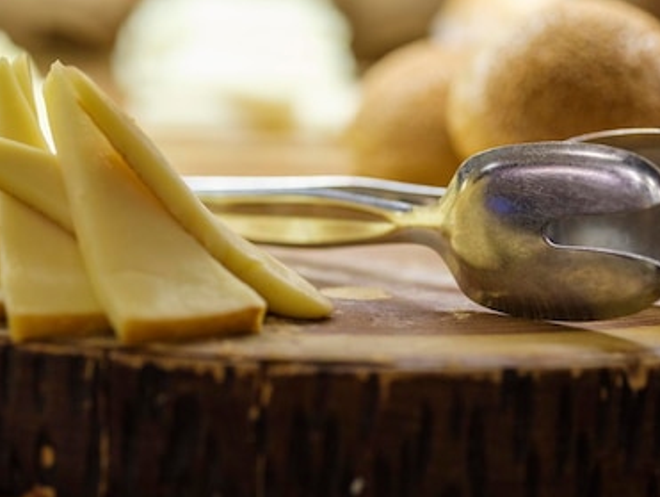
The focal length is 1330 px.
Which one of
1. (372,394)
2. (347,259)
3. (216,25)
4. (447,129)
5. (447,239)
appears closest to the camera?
(372,394)

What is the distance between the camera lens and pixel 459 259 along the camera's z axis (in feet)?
1.58

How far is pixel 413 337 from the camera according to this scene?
438 mm

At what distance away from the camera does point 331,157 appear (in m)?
1.00

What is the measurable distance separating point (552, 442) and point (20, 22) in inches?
74.4

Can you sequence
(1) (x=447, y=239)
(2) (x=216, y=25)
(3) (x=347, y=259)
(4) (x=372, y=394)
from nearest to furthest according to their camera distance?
(4) (x=372, y=394) → (1) (x=447, y=239) → (3) (x=347, y=259) → (2) (x=216, y=25)

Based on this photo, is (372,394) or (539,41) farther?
(539,41)

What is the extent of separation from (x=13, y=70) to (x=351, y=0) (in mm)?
1721

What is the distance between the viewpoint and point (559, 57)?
24.6 inches

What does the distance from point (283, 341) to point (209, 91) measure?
0.89 meters

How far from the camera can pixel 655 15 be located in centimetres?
208

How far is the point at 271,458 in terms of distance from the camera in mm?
399

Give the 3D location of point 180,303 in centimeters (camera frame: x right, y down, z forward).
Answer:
(-5, 2, 42)

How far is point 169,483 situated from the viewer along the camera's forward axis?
401 mm

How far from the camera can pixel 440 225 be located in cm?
50

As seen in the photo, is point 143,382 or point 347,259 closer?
point 143,382

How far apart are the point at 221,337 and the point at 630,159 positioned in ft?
0.51

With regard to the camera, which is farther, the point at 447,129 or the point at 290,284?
the point at 447,129

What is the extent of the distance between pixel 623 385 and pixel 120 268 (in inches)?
6.4

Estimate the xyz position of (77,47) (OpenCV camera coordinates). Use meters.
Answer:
(-0.42, -0.33, 2.18)

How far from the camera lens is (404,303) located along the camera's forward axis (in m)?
0.50

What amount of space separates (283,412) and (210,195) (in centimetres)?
21

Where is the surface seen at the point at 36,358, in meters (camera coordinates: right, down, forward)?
(-0.09, 0.03, 0.40)
